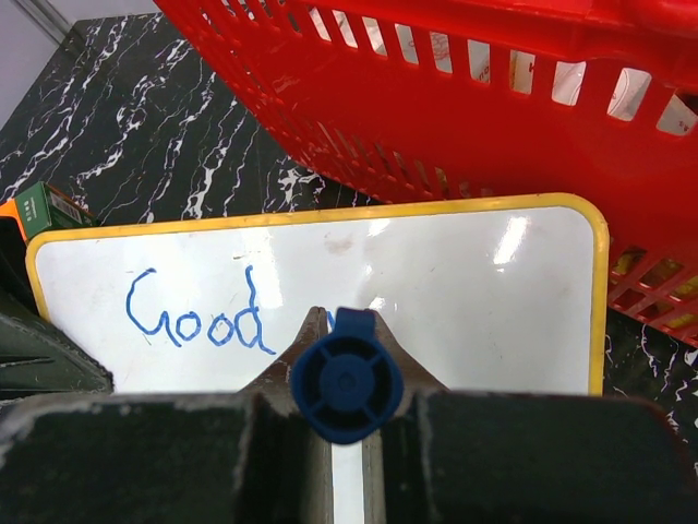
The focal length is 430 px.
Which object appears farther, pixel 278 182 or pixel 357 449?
pixel 278 182

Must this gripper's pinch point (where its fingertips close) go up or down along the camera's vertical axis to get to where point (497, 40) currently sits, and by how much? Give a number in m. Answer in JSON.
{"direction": "up", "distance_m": 0.086}

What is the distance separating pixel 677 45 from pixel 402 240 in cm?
11.6

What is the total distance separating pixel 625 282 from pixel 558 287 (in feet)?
0.26

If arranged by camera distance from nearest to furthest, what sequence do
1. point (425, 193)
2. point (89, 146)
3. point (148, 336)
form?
1. point (148, 336)
2. point (425, 193)
3. point (89, 146)

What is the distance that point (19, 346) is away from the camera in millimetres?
234

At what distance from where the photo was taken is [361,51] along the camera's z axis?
0.605ft

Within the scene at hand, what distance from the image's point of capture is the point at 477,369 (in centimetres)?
19.9

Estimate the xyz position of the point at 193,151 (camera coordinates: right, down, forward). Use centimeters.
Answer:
(-17.8, -12.9, 47.4)

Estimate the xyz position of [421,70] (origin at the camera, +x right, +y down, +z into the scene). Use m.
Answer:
(0.028, -0.079, 0.172)

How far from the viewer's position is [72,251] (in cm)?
23.4

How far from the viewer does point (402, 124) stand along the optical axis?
222 millimetres

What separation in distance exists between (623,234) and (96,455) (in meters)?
0.22

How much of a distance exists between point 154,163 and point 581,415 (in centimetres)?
52.9

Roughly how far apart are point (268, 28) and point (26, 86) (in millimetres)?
656

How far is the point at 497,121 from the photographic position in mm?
173

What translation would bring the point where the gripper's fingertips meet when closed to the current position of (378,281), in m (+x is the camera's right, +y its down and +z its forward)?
(0.014, -0.013, 0.050)

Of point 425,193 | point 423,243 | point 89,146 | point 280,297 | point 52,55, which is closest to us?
point 423,243

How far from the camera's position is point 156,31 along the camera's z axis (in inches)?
23.78

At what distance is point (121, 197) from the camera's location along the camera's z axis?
1.560 feet

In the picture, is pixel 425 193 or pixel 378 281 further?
pixel 425 193

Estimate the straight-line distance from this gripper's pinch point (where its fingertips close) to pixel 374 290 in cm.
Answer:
5.4

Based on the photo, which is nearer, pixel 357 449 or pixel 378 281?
pixel 378 281

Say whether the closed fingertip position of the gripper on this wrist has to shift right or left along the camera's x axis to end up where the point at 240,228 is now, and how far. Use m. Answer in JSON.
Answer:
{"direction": "left", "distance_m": 0.053}

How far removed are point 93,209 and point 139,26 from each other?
12.68 inches

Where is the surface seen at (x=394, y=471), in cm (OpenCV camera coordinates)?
(0.5, 2.7, 5.6)

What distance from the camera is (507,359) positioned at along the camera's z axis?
19.4 cm
